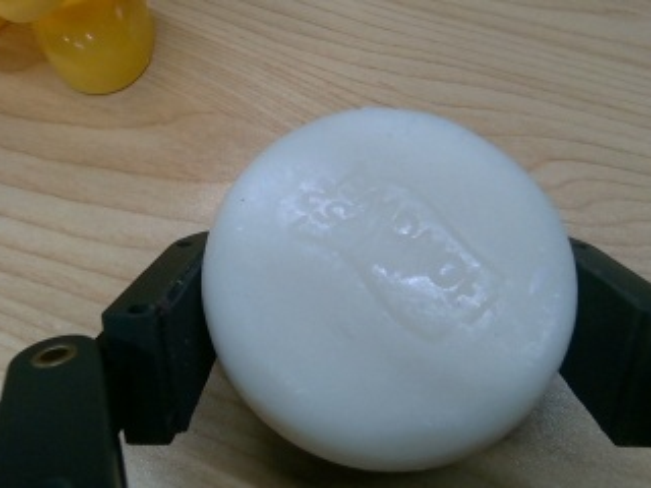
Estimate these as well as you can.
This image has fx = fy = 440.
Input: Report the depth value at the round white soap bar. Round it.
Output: around 7 centimetres
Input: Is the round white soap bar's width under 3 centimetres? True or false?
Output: false
